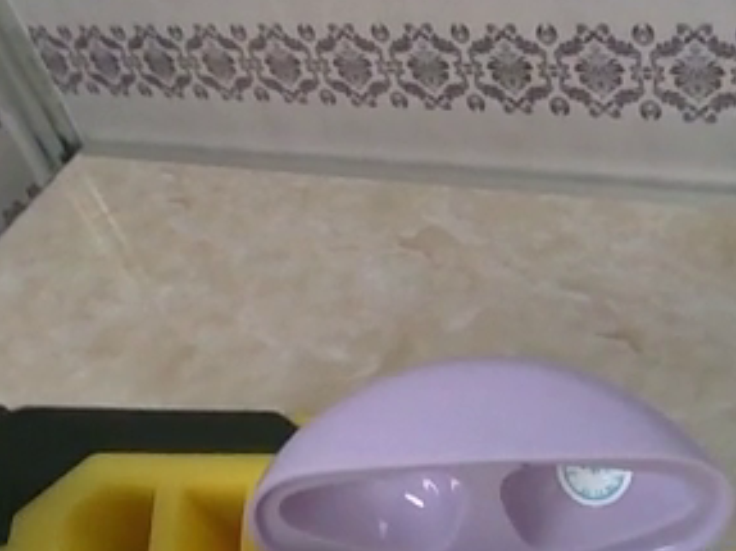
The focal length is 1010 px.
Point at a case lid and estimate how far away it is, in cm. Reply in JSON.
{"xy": [480, 462], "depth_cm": 9.3}
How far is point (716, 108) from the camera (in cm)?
61.7
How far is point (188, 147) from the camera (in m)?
0.865
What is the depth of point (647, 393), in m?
0.530
